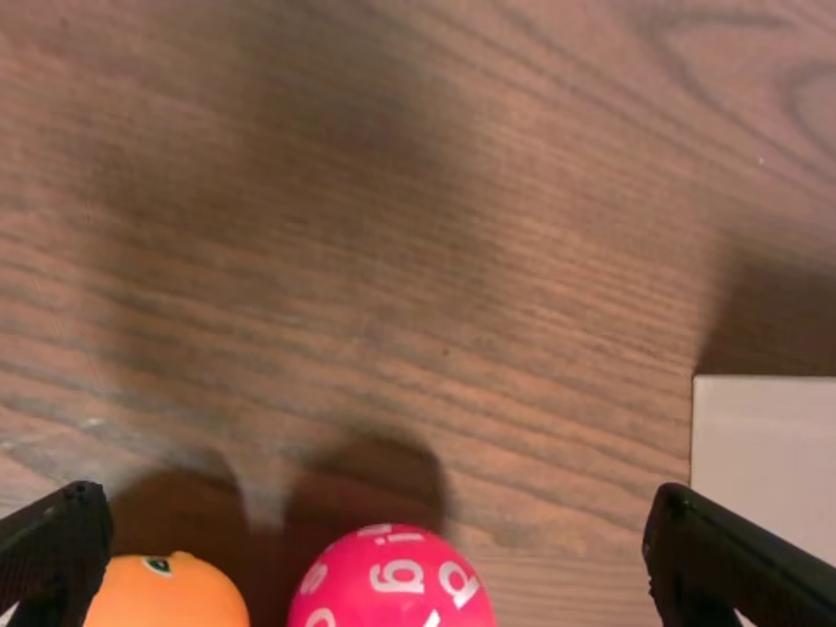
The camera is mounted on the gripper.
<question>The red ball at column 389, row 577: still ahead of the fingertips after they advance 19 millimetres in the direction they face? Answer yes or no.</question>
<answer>yes</answer>
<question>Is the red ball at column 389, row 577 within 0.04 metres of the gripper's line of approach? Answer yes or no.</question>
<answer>no</answer>
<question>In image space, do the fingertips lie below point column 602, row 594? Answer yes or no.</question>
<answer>no</answer>
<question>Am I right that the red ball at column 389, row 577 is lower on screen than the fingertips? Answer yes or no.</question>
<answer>yes</answer>
